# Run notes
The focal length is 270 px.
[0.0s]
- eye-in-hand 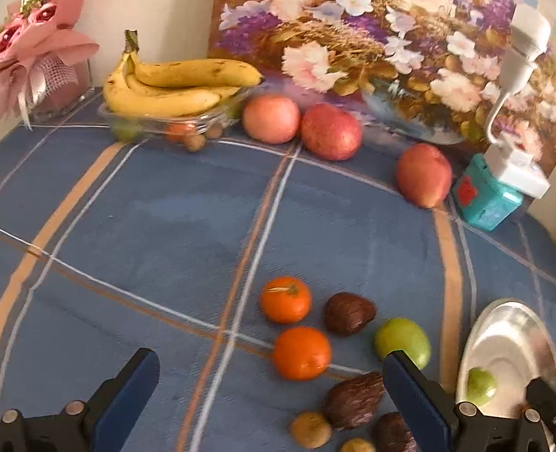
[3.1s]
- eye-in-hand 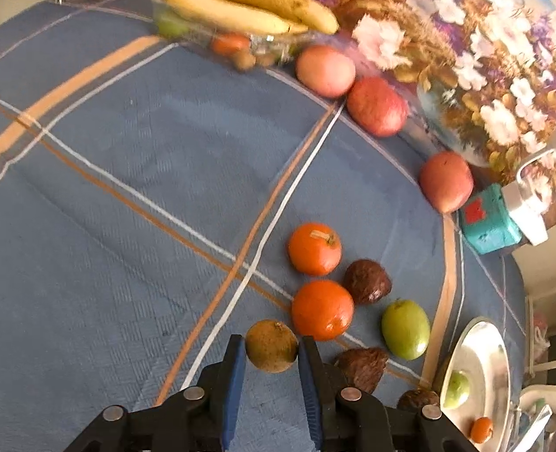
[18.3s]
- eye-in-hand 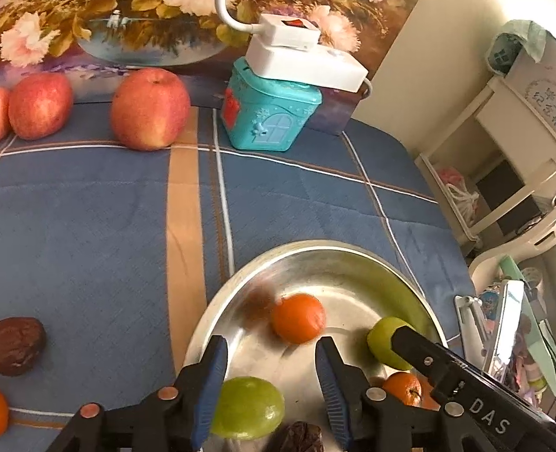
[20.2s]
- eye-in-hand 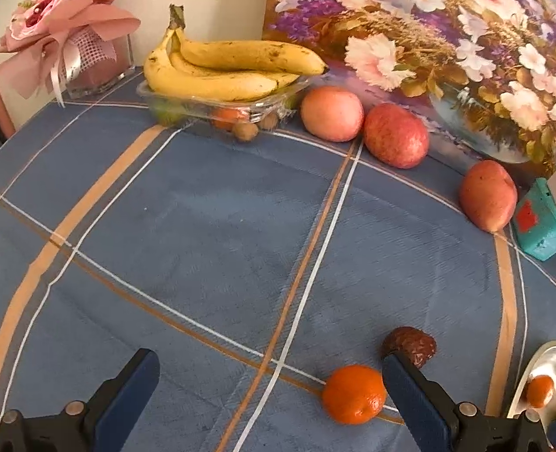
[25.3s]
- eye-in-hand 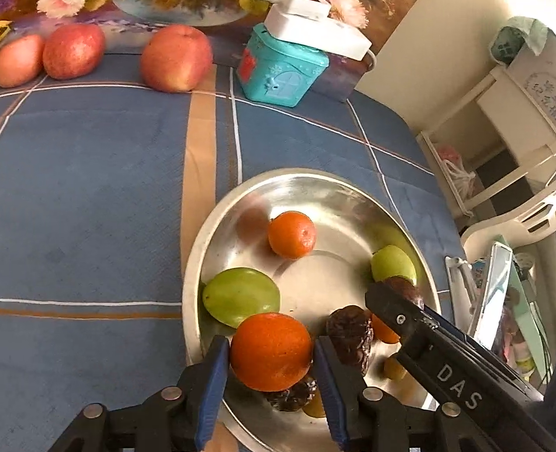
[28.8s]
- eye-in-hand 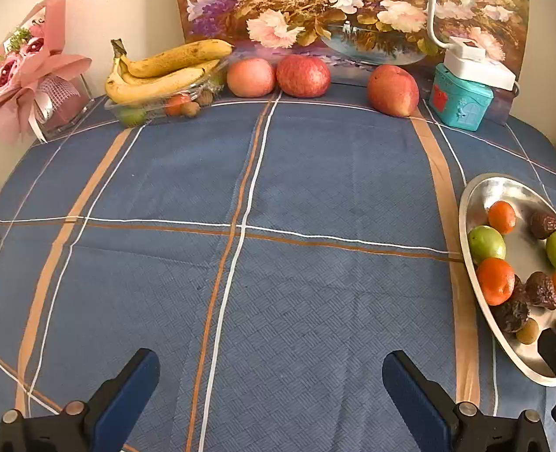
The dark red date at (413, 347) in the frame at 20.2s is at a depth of 5.7 in.
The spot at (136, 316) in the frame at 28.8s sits 7.6 in from the camera.
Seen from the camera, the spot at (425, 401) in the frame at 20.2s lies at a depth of 2.5 in.
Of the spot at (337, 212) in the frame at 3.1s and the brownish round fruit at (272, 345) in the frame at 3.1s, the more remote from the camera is the spot at (337, 212) in the frame at 3.1s.
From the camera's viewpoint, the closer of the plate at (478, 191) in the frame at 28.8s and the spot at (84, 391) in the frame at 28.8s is the spot at (84, 391) in the frame at 28.8s.
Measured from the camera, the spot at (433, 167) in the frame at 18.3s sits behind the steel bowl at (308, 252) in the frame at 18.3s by 12.3 in.
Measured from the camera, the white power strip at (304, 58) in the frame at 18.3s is 8.0 in away.
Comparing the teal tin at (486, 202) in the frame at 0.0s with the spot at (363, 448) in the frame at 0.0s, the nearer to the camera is the spot at (363, 448) in the frame at 0.0s.
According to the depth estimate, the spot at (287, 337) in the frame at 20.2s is 6.6 in from the camera.
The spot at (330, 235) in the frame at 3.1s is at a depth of 6.9 in.
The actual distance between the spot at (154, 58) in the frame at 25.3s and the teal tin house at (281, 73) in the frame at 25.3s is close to 5.2 in.
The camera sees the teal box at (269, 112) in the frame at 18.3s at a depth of 9.3 in.
